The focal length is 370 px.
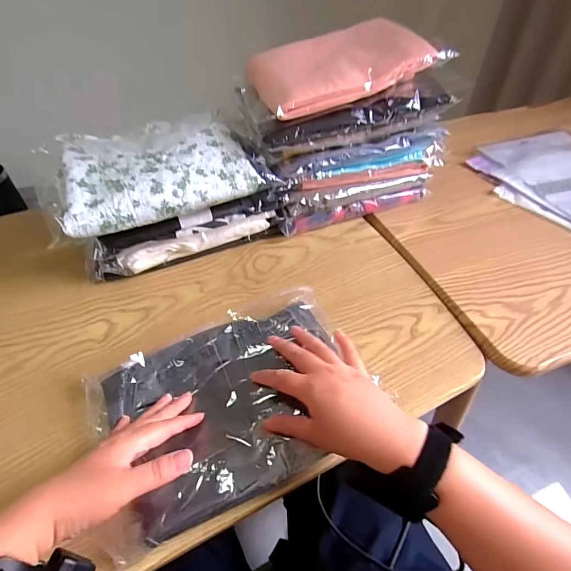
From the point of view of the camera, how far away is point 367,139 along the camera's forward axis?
53.5 cm

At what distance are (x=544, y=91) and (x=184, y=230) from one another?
1.56 m

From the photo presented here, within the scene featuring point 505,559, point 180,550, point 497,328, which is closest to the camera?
point 505,559

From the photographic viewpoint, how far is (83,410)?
0.39 meters

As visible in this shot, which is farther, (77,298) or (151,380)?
(77,298)

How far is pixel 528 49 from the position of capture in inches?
54.72

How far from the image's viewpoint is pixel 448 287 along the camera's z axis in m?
0.51

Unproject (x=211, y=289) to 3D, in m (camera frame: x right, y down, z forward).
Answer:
(-0.103, 0.006, 0.517)

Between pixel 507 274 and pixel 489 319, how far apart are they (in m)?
0.09

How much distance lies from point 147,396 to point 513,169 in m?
0.74

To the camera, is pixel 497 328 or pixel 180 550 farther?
pixel 497 328

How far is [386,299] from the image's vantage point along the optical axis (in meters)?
0.51

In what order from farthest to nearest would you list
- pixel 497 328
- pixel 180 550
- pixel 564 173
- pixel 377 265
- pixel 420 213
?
pixel 564 173 > pixel 420 213 > pixel 377 265 > pixel 497 328 > pixel 180 550

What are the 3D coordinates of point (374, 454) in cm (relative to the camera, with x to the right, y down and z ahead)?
(7.0, 13.4, 29.4)

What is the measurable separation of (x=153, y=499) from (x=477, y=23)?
1968mm

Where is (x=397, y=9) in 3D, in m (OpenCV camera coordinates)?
(0.533, -1.309, 1.761)

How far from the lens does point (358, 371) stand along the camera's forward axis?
1.184ft

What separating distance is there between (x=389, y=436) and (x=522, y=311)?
307mm

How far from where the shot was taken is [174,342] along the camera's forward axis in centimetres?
41.5

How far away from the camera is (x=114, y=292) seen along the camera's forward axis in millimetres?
509

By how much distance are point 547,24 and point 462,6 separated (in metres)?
0.39

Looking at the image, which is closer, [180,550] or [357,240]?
[180,550]

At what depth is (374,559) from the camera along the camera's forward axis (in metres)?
0.45
